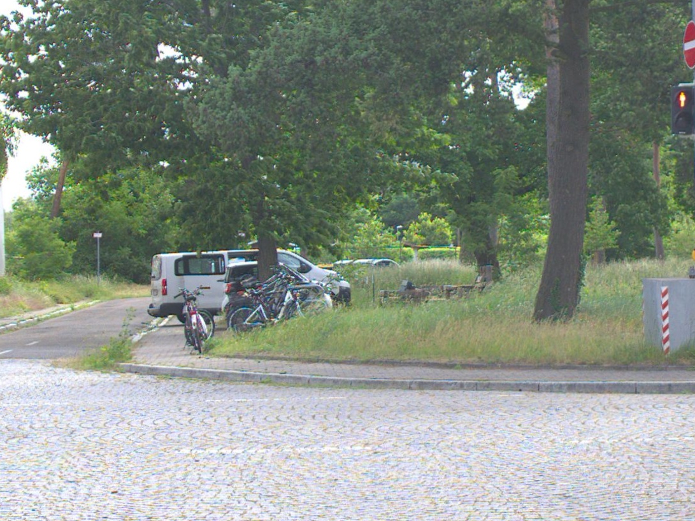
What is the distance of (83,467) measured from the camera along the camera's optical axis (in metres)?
16.1

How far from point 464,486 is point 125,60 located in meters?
36.6

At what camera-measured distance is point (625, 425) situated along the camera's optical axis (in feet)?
61.5

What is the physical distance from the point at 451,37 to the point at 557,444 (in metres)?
14.6

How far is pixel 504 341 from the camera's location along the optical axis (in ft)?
96.0

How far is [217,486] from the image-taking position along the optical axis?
14523 mm

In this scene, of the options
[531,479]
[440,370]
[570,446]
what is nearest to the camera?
[531,479]

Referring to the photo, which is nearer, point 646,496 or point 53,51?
point 646,496

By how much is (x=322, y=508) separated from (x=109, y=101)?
37446mm

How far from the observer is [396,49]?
29.7m

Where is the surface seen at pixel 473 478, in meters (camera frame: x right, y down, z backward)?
(0.86, 1.48, -14.86)

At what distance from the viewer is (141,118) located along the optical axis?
46228 mm

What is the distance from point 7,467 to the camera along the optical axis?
16.2m

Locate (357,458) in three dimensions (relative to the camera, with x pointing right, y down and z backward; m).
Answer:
(0.07, 1.49, -16.49)

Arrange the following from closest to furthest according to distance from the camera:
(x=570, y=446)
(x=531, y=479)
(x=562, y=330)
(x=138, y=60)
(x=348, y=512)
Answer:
(x=348, y=512) < (x=531, y=479) < (x=570, y=446) < (x=562, y=330) < (x=138, y=60)

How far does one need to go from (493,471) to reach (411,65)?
15.8 meters

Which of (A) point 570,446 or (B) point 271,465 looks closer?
(B) point 271,465

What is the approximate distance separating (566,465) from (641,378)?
10225 millimetres

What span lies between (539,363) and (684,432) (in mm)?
9625

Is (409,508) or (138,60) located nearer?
(409,508)

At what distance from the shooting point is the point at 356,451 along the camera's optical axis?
1699 centimetres

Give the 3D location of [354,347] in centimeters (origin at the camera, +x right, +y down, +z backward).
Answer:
(10, 122, -3090)

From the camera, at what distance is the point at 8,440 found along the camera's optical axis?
61.1 ft
